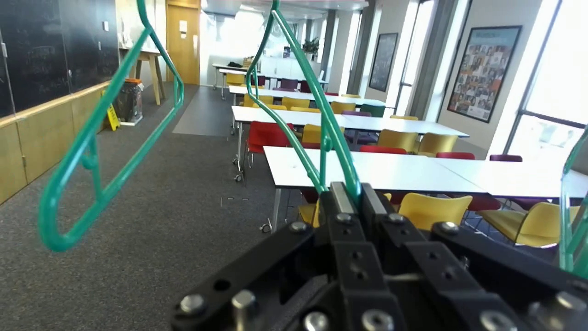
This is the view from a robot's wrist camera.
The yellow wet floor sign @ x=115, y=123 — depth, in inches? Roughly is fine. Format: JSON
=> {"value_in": 187}
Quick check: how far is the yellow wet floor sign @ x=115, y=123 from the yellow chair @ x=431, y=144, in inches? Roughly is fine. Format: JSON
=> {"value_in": 174}
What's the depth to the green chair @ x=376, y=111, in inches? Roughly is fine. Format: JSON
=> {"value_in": 198}
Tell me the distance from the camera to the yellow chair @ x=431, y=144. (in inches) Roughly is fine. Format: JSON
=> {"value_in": 139}
